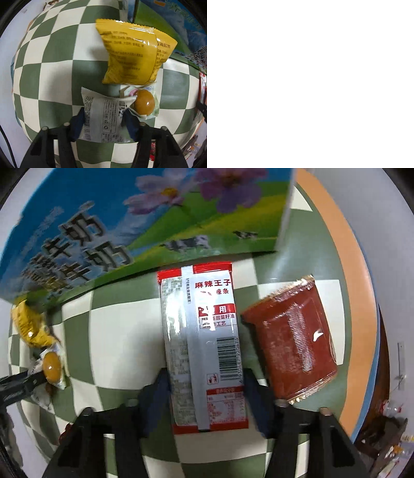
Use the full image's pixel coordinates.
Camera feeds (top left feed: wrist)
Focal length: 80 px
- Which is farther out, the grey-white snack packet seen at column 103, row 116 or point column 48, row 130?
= grey-white snack packet seen at column 103, row 116
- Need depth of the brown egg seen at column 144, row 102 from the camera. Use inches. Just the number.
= 4.0
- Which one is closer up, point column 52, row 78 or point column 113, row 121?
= point column 113, row 121
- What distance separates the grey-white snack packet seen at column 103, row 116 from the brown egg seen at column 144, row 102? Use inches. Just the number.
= 2.3
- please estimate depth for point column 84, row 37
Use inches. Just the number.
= 4.4
